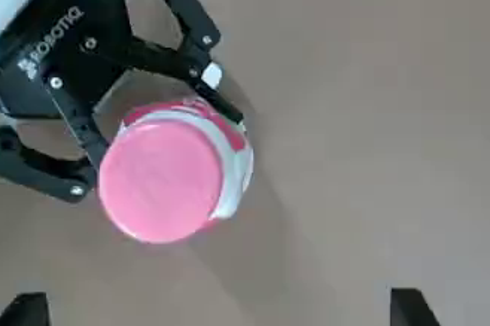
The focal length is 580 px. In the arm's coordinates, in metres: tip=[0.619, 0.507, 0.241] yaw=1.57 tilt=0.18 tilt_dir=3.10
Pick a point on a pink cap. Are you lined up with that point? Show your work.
Pink cap: pixel (160, 171)
Spot straight below the gripper: (243, 194)
Offset right in the image ≈ -0.022 m
Offset up in the image ≈ 0.031 m
Image right, in the arm's axes = (cos(yaw), sin(yaw)) = (cos(1.57), sin(1.57)) = (0.001, 1.000)
Image up, in the arm's axes = (-sin(yaw), cos(yaw)) = (-1.000, 0.001)
Move = offset right × image right + offset up × image up = -0.022 × (0.001, 1.000) + 0.031 × (-1.000, 0.001) = (-0.031, -0.022) m
Target = tip + move = (0.619, 0.507) + (-0.031, -0.022) = (0.588, 0.485) m
Length of the move = √((-0.031)² + (-0.022)²) = 0.038 m
Lined up (within 0.02 m)? 0.038 ≥ 0.02, so no
